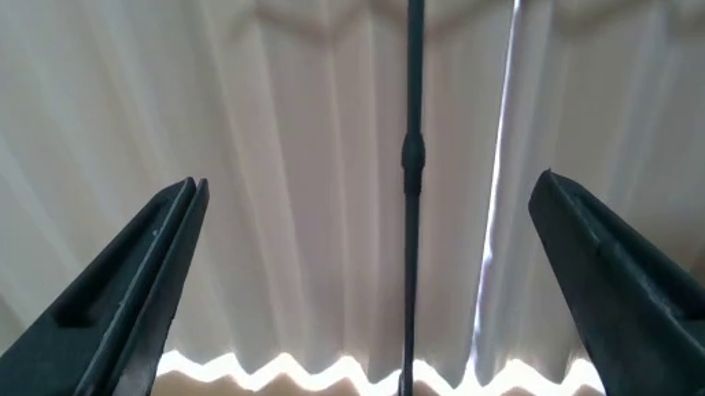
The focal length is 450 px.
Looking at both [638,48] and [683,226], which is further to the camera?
[683,226]

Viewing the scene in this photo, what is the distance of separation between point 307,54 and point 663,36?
533mm

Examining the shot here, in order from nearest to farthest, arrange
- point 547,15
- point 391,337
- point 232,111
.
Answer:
point 547,15
point 232,111
point 391,337

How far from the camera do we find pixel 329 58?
2.452 feet

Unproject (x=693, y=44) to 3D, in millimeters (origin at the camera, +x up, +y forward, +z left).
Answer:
(227, 689, -504)

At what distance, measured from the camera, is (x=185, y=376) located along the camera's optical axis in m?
1.253

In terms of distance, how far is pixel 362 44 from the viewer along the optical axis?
697 mm

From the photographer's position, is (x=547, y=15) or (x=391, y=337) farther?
(x=391, y=337)

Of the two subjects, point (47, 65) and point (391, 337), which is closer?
point (47, 65)

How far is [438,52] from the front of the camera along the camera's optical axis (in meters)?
0.733

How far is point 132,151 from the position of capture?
84.3cm

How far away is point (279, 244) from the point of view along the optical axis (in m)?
0.953

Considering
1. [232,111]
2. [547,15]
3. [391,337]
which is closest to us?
[547,15]

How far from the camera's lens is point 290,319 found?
1.111m

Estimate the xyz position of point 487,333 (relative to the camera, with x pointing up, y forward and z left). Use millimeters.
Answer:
(-313, 1043, -309)

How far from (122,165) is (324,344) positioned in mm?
651

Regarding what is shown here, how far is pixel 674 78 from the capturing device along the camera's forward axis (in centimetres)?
71.8

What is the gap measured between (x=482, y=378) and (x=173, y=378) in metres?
0.849

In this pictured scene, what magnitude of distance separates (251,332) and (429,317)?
45.7 centimetres

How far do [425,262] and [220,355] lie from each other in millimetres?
652

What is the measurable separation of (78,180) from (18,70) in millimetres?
229

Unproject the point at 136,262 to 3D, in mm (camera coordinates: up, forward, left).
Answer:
(-16, 109, 54)

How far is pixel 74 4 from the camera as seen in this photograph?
69.1 cm
